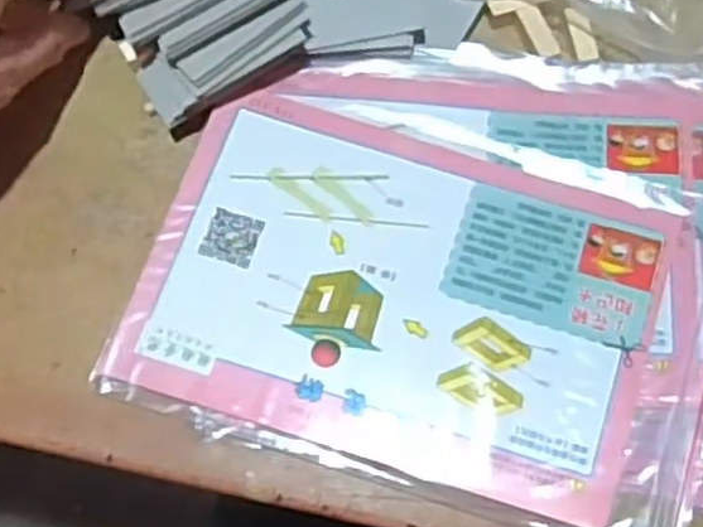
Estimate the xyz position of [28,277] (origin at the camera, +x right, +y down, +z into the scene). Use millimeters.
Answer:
(-136, 7, 379)

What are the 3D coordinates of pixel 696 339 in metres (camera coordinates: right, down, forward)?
(0.144, 0.032, 0.341)

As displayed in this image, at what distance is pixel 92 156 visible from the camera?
0.399 meters

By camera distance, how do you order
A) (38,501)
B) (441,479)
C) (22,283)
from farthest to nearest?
(38,501)
(22,283)
(441,479)

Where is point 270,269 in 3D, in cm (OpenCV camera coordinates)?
(-3.3, 0.3, 36.9)

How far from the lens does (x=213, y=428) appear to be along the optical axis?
0.349 metres

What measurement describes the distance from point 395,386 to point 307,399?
3.6 cm

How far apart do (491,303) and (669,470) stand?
10.0cm

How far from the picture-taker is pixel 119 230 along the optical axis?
0.386 m

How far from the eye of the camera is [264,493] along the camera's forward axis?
1.123ft

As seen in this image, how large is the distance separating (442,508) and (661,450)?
0.092m

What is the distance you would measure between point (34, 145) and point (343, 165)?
139 millimetres

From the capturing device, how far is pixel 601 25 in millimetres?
407

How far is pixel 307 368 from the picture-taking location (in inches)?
13.84

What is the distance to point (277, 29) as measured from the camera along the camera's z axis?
1.278ft

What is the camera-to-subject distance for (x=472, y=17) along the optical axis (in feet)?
1.341

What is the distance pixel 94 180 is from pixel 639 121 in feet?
0.808

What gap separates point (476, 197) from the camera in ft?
1.231

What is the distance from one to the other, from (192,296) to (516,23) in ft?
0.653

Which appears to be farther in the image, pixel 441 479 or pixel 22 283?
pixel 22 283

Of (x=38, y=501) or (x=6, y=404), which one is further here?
(x=38, y=501)

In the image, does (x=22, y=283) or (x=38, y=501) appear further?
(x=38, y=501)

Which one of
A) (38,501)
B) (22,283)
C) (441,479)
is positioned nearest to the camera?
(441,479)
